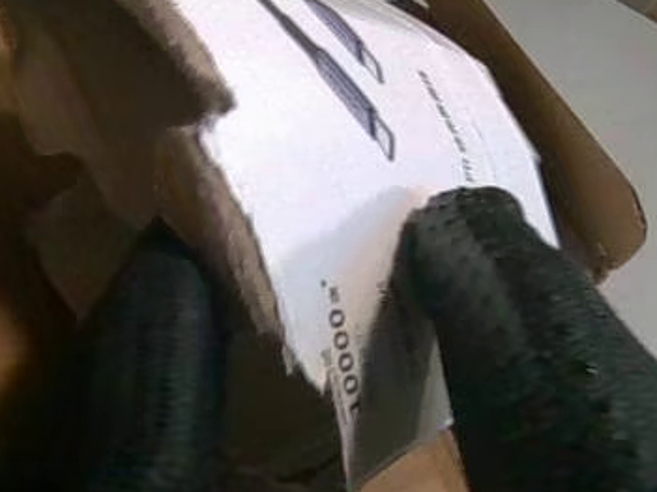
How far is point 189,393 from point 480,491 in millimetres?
28

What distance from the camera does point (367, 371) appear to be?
8.9cm

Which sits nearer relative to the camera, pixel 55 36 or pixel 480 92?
pixel 55 36

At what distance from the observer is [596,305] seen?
0.07 meters

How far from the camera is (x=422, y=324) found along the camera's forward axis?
101 mm

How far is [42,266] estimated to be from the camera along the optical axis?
113 millimetres

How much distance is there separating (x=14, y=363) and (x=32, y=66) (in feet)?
0.14

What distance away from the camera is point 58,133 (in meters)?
0.11

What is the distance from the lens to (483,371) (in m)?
0.07

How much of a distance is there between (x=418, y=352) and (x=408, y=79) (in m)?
0.05

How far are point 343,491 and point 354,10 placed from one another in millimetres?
83

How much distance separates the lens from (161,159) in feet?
0.26

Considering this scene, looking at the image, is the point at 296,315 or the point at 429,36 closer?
the point at 296,315

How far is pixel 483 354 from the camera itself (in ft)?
0.24

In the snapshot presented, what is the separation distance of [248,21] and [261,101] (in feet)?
0.05

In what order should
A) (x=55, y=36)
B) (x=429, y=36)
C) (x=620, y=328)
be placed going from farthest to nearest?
(x=429, y=36) > (x=55, y=36) > (x=620, y=328)

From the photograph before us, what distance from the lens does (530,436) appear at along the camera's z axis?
0.219 ft

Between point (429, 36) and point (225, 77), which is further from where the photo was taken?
point (429, 36)

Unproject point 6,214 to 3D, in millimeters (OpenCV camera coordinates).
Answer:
(-51, -5, 117)

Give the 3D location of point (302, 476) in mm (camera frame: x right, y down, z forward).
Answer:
(-3, 26, 90)

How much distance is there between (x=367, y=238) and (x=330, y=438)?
0.95 inches

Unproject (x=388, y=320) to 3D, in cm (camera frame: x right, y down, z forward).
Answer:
(0.7, 0.9, 9.4)

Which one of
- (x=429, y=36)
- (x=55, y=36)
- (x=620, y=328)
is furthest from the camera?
(x=429, y=36)
